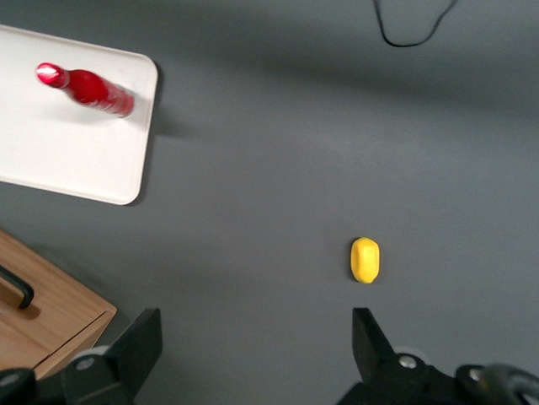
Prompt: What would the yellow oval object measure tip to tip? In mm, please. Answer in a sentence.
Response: The true length of the yellow oval object, not its pixel size, is 80 millimeters.

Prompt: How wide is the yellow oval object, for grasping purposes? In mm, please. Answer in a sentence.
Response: The real width of the yellow oval object is roughly 49 millimeters.

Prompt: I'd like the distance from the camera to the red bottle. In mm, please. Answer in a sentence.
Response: The camera sees the red bottle at a depth of 444 millimeters.

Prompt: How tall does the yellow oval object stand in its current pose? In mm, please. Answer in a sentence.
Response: As it sits, the yellow oval object is 46 millimeters tall.

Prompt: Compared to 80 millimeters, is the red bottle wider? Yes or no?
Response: No.

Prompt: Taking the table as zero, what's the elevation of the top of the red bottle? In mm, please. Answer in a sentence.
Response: The top of the red bottle is 182 millimeters above the table.

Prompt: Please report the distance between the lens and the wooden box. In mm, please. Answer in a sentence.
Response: Looking through the camera, the wooden box is about 517 millimeters away.

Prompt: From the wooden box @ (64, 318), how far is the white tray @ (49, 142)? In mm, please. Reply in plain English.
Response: Straight-line distance, the wooden box @ (64, 318) to the white tray @ (49, 142): 310 millimeters.

